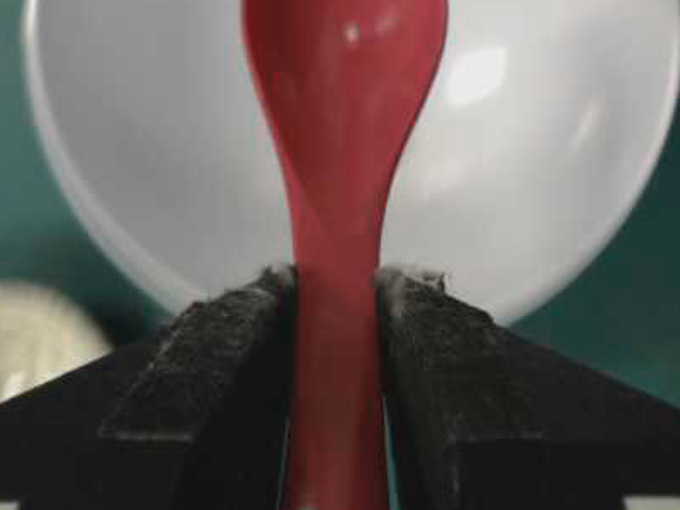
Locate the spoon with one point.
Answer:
(340, 48)

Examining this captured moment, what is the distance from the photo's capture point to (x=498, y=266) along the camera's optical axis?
0.924ft

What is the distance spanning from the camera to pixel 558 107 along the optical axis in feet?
0.962

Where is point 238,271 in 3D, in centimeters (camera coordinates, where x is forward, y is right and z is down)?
(28.9, -2.6, 0.4)

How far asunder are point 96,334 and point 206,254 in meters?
0.066

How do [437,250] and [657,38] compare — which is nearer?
[657,38]

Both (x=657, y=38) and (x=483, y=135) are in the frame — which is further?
(x=483, y=135)

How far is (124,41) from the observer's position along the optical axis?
0.292m

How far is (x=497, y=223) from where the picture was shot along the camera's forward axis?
11.59 inches

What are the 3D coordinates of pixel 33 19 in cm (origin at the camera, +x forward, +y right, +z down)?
(26.6, -7.4, -5.7)

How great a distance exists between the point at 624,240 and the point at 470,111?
6.0 cm

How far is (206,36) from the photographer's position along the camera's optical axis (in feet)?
1.017

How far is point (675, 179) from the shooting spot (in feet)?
1.052

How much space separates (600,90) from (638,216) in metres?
0.056

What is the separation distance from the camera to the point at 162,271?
276 millimetres

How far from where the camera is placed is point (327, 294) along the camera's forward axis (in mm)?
162

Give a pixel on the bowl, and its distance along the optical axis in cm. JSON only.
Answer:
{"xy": [565, 84], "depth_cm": 29.2}

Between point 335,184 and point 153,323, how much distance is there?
17.8cm

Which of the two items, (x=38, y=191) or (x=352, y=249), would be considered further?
(x=38, y=191)
